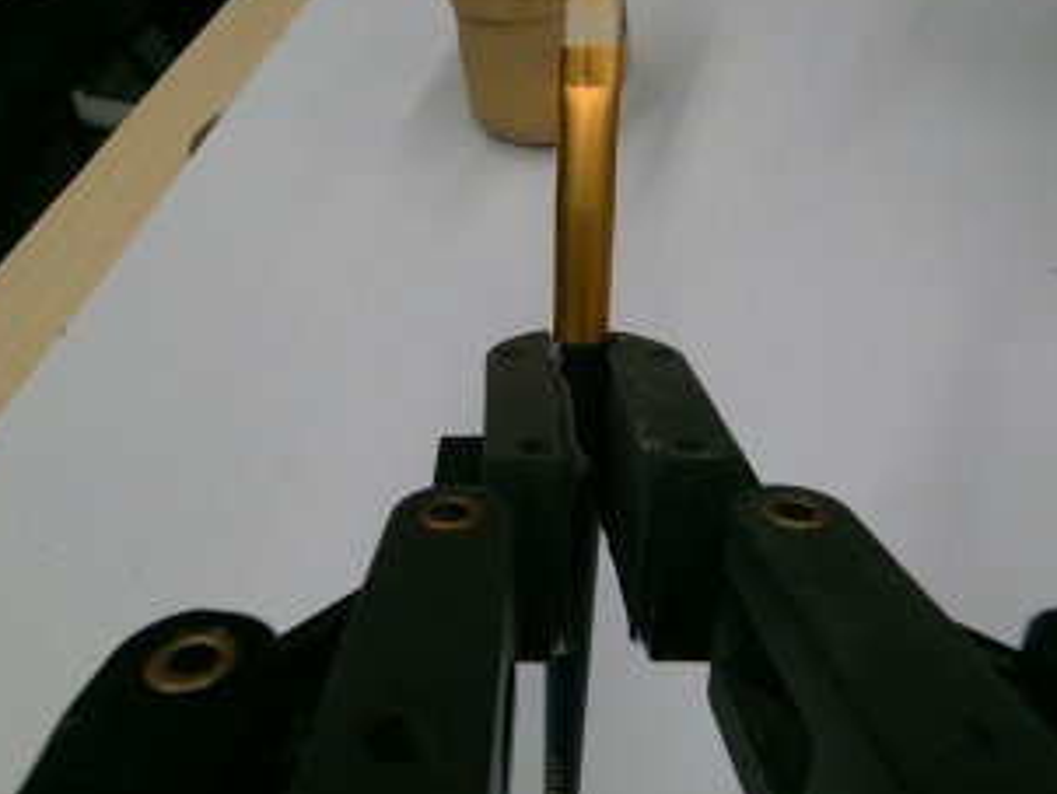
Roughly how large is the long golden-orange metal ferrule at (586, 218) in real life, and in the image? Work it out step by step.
Real size ≈ 3.3 cm
Edges: (583, 341), (592, 47)
Size in the image = √((592 − 583)² + (341 − 47)²) = 294 px
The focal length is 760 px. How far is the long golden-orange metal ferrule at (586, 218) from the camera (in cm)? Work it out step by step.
Depth = focal length × real size ÷ size in the image = 760 × 3.3 ÷ 294 = 8.5 cm
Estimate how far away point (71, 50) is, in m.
0.912
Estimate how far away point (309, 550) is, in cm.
25.5
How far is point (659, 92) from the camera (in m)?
0.336
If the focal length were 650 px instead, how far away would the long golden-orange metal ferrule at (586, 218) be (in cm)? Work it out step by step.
Depth = focal length × real size ÷ size in the image = 650 × 3.3 ÷ 294 = 7.3 cm
